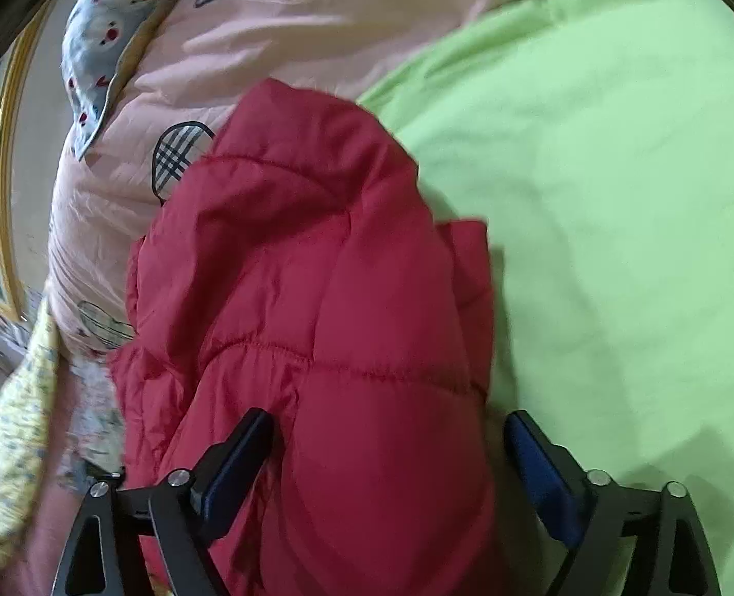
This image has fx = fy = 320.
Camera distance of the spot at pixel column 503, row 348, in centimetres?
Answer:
about 12.9 cm
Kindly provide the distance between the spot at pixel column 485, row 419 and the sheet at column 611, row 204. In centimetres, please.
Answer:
about 11.4 cm
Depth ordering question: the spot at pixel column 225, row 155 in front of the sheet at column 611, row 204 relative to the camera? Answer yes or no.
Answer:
no
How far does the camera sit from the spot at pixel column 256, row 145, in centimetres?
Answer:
about 13.5 cm
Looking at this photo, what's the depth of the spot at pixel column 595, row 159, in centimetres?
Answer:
about 12.0 cm
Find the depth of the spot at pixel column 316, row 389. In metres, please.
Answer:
about 0.103 m
